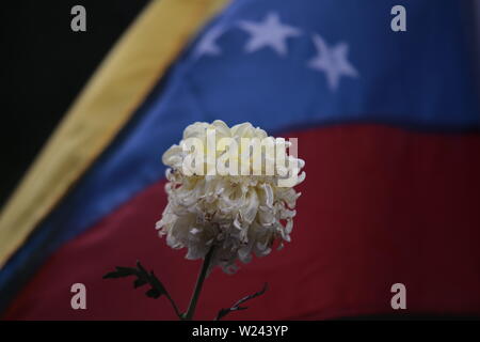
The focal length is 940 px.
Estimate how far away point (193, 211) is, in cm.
57.0
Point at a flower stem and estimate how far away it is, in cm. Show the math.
Pixel: (198, 286)
Endpoints: (187, 320), (211, 247)
Size in the image = √((211 - 187)² + (320 - 247)²) = 77 px
Actual size ≈ 4.6 cm
Distance from the camera = focal length × actual size / size in the image = 940 × 4.6 / 77 = 56.2 cm
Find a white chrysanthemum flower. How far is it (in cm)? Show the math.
Pixel: (226, 204)
Endpoints: (165, 186), (292, 223)
Size in the image = √((292 - 165)² + (223 - 186)²) = 132 px
Actual size ≈ 8.1 cm
Distance from the camera = focal length × actual size / size in the image = 940 × 8.1 / 132 = 57.7 cm
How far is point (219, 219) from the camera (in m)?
0.572
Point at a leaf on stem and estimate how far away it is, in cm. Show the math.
Pixel: (140, 279)
Endpoints: (115, 268), (165, 290)
Size in the image = √((165 - 115)² + (290 - 268)²) = 55 px
Actual size ≈ 3.4 cm
Distance from the camera = focal length × actual size / size in the image = 940 × 3.4 / 55 = 58.1 cm
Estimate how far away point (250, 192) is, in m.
0.582
